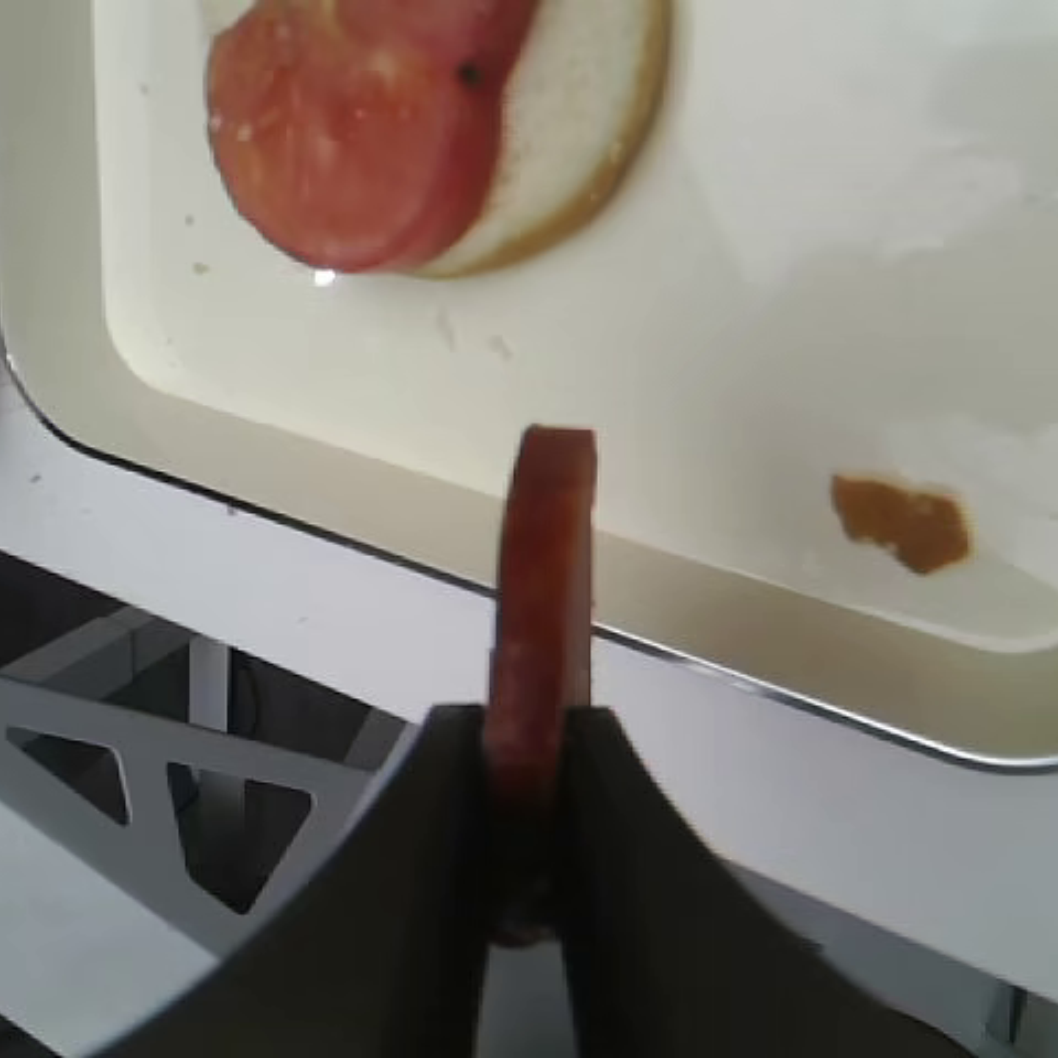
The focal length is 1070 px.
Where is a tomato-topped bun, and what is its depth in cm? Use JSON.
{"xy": [578, 113], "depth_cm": 18.9}
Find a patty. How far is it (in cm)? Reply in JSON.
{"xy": [543, 598], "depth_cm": 10.3}
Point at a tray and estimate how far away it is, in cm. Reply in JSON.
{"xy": [1050, 739], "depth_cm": 18.2}
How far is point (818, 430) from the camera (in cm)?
20.1
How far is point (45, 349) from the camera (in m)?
0.260
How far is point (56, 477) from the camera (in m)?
0.303
